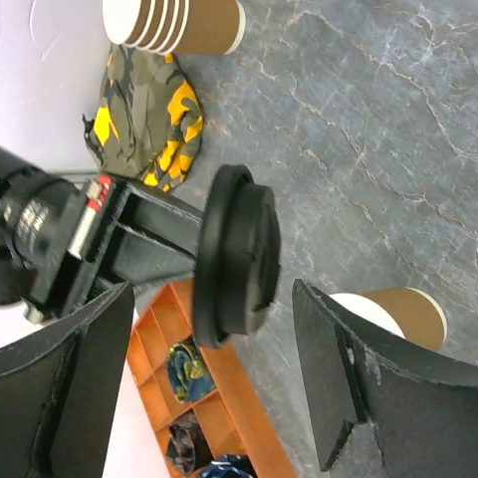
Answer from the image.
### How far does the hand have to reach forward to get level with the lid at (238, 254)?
0.4 inches

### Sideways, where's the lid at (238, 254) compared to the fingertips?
right 0.4 inches

